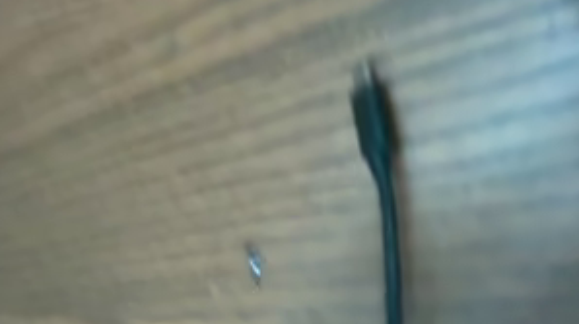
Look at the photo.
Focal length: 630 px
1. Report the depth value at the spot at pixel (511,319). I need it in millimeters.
around 174mm
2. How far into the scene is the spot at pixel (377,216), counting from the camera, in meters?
around 0.192m
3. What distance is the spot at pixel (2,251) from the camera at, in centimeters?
around 26.9cm
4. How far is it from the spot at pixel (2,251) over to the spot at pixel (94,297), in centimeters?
around 5.6cm
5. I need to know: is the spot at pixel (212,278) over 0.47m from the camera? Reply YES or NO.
NO
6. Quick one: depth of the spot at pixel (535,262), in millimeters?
around 172mm
